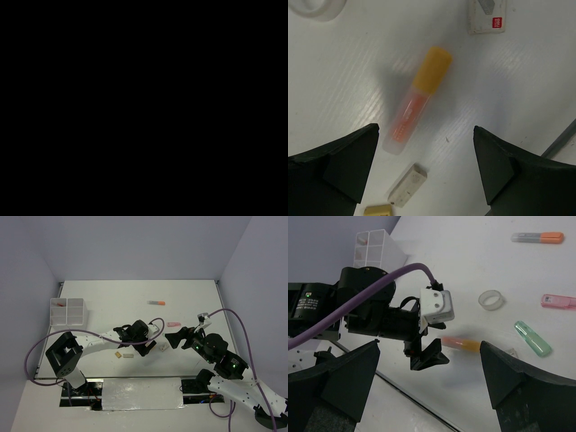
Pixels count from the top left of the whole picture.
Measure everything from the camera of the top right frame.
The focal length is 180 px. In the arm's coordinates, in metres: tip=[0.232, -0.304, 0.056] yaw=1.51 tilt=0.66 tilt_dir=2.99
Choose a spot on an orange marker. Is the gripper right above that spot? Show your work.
Orange marker: pixel (419, 100)
Going straight down, the gripper lands at: (423, 116)
Offset right in the picture ≈ -0.005 m
Offset up in the picture ≈ 0.019 m
Picture right, in the arm's axes = (cos(yaw), sin(yaw)) = (cos(1.51), sin(1.51)) = (0.061, 0.998)
Picture up, in the arm's axes = (-sin(yaw), cos(yaw)) = (-0.998, 0.061)
Move = offset right × picture right + offset up × picture up = -0.005 × (0.061, 0.998) + 0.019 × (-0.998, 0.061) = (-0.019, -0.004) m
Goal = tip + move = (0.232, -0.304) + (-0.019, -0.004) = (0.213, -0.308) m
Length of the move = √((-0.019)² + (-0.004)²) = 0.019 m
Lined up (within 0.02 m)? 0.019 < 0.02, so yes
